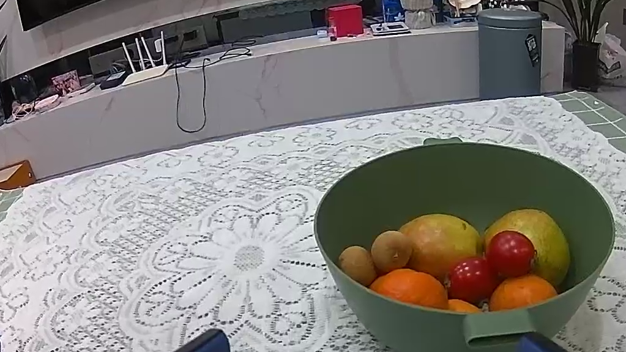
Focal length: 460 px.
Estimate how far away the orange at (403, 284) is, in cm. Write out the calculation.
Real size ≈ 4.2 cm
Edge pixels: (378, 278), (446, 295)
Size in the image = sqrt((446 - 378)^2 + (295 - 278)^2) = 70 px
Distance = focal length * real size / size in the image = 460 * 4.2 / 70 = 27.6 cm
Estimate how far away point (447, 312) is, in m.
0.22
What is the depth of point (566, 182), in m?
0.33
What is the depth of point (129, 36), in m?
1.74
